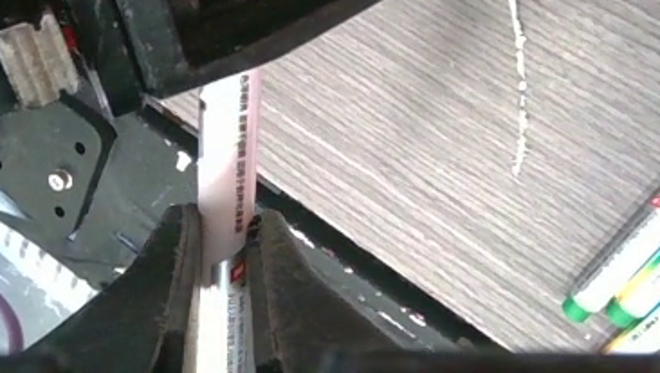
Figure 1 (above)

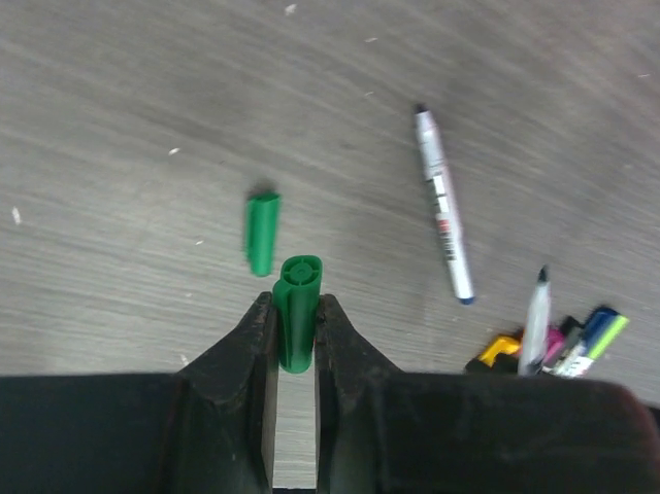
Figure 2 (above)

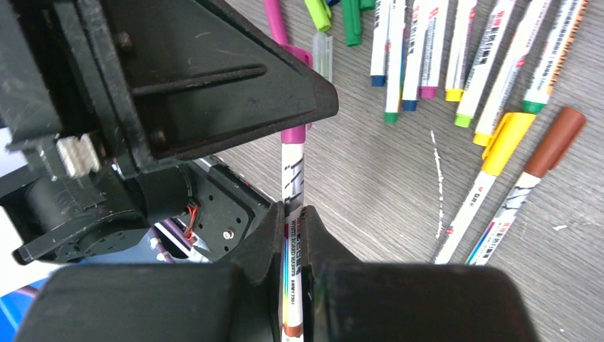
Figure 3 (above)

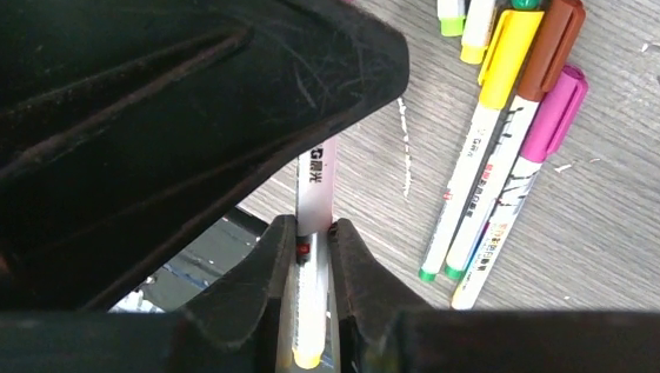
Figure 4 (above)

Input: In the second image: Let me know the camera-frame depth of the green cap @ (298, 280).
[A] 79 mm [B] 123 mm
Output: B
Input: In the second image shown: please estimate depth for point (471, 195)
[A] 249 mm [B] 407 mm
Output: A
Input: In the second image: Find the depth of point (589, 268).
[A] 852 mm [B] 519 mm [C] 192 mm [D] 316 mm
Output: D
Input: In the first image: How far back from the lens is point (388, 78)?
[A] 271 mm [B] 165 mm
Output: A
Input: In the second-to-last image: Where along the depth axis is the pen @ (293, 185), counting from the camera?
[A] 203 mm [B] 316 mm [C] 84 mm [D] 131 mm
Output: D
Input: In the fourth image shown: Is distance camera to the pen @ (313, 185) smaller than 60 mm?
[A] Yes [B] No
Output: B
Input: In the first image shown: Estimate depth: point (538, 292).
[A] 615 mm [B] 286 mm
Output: B
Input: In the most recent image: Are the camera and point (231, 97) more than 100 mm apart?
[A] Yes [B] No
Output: B
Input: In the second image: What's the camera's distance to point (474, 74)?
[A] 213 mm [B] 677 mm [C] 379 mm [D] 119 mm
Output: A
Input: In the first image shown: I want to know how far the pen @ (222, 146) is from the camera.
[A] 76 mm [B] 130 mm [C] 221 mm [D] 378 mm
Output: B
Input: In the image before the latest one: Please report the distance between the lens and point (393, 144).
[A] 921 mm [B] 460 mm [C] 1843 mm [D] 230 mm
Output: D
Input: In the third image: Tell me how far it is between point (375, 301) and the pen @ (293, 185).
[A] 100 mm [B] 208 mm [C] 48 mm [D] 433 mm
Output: A
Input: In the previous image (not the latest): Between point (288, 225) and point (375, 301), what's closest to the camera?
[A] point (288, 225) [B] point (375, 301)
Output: B
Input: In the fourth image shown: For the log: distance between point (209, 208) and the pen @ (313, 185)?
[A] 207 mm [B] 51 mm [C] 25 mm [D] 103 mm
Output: B
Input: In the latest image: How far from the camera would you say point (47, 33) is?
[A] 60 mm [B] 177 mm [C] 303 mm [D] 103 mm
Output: A
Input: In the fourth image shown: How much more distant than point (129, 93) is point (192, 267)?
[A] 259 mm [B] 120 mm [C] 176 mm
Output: A
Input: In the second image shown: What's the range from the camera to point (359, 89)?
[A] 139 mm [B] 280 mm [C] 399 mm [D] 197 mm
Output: D
